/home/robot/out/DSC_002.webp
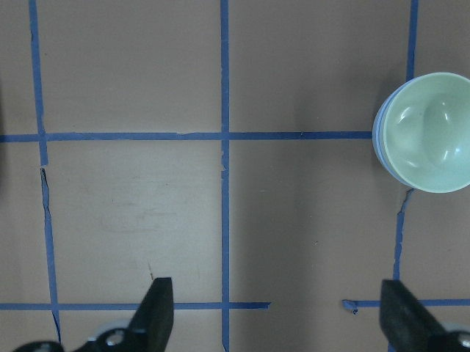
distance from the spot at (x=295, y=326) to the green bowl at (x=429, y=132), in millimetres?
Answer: Somewhere around 322 mm.
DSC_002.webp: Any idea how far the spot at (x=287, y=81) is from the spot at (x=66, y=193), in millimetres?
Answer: About 327 mm apart.
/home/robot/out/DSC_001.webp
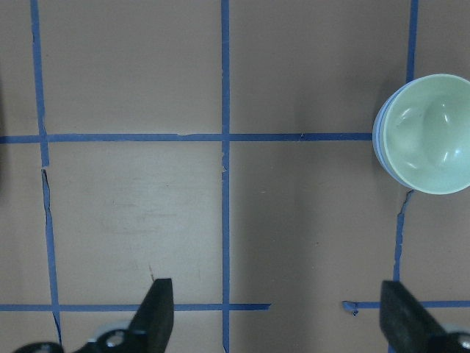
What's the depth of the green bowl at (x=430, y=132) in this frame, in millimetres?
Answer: The depth is 444 mm.
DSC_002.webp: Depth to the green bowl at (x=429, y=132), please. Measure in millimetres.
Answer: The green bowl at (x=429, y=132) sits about 443 mm away.
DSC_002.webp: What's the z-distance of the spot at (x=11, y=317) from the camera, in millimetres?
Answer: Around 487 mm.
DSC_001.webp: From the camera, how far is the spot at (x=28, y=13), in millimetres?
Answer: Close to 425 mm.
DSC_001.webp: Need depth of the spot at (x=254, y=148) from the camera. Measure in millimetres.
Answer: I'd say 455 mm.
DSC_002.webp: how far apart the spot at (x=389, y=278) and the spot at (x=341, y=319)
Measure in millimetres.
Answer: About 91 mm apart.
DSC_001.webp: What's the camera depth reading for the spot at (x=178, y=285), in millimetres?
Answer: That's 482 mm.
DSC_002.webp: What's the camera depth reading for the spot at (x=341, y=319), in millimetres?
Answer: 495 mm from the camera.
